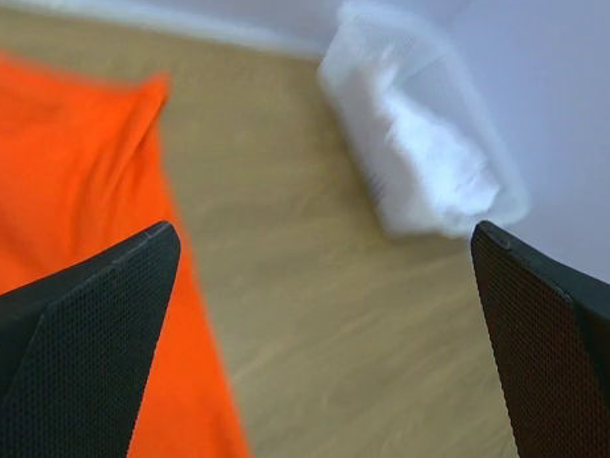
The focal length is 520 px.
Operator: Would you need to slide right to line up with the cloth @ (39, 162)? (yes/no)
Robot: no
